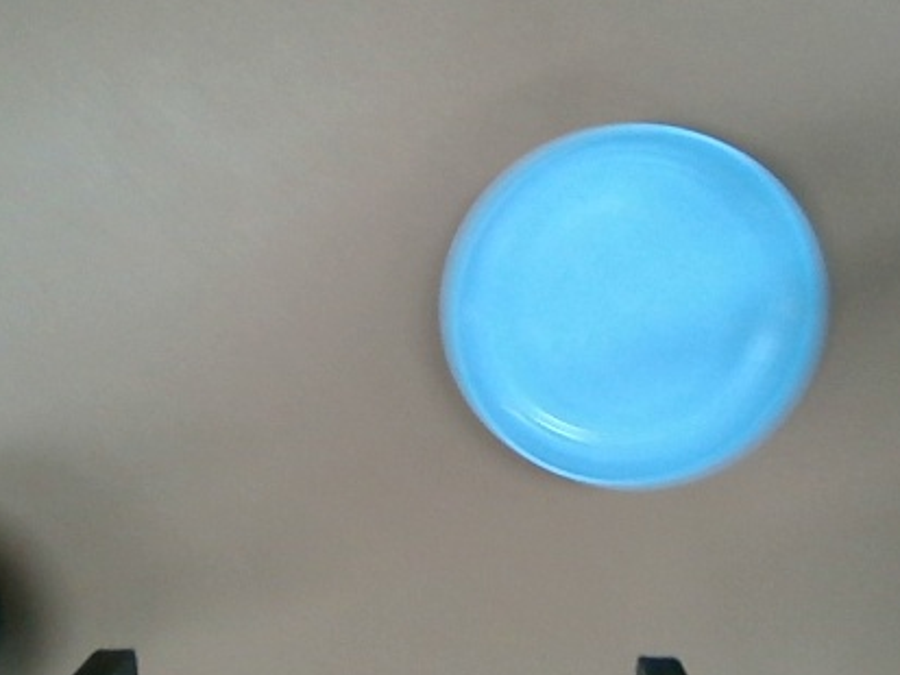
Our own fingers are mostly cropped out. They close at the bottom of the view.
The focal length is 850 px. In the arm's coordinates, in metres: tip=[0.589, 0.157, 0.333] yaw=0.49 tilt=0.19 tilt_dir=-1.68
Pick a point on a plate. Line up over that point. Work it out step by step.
Plate: pixel (635, 286)
Going straight down, the gripper lands at: (485, 317)
Offset right in the image ~ 0.083 m
Offset up in the image ~ 0.018 m
Image right, in the arm's axes = (cos(yaw), sin(yaw)) = (cos(0.49), sin(0.49)) = (0.882, 0.471)
Image up, in the arm's axes = (-sin(yaw), cos(yaw)) = (-0.471, 0.882)
Move = offset right * image right + offset up * image up = 0.083 * (0.882, 0.471) + 0.018 * (-0.471, 0.882) = (0.065, 0.055) m
New position = tip + move = (0.589, 0.157) + (0.065, 0.055) = (0.654, 0.212) m
Length of the move = sqrt(0.065**2 + 0.055**2) = 0.085 m
Lined up already (within 0.02 m)? 0.085 >= 0.02, so no
